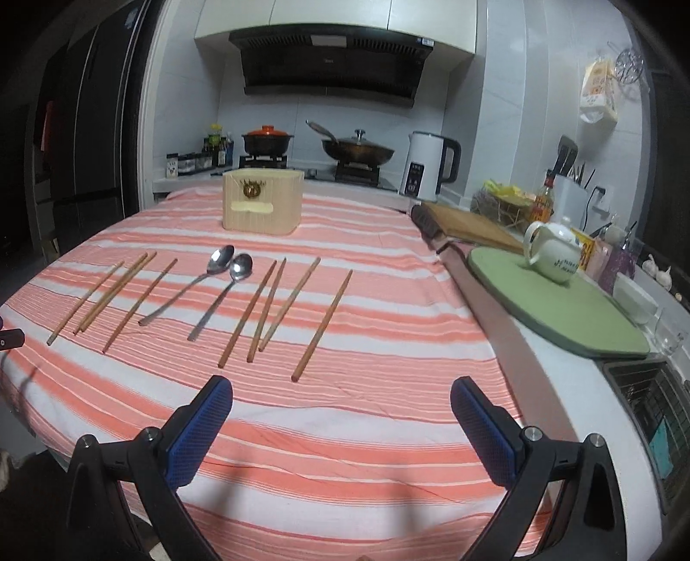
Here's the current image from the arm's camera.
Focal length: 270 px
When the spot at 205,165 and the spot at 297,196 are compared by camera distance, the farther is the spot at 205,165.
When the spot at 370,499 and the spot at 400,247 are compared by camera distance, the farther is the spot at 400,247.
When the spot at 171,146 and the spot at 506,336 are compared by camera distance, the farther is the spot at 171,146.
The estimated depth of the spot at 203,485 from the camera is 12.4cm.
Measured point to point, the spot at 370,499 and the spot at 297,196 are 54.1cm apart.
